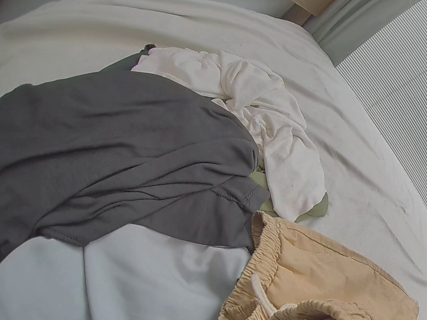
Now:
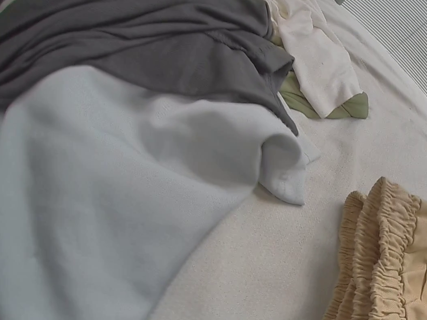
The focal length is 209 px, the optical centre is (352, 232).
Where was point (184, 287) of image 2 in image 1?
out of view
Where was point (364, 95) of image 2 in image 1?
[326, 196]
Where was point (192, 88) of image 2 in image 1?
[206, 239]
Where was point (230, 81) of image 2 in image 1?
[228, 236]
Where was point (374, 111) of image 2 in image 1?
[334, 205]
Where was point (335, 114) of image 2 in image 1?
[298, 219]
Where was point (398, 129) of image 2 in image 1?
[353, 217]
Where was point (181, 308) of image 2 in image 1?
out of view
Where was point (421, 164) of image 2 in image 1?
[367, 247]
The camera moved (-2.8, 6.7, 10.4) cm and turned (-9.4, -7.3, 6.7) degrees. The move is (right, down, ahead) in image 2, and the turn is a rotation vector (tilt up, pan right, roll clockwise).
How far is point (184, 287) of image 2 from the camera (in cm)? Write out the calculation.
Match in image 1: out of view, so can't triangulate
Depth by eye ~ 7.8 cm
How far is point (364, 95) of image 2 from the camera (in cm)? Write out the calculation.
Match in image 1: (326, 196)
Lens distortion: too large to triangulate
Depth by eye ~ 24.8 cm
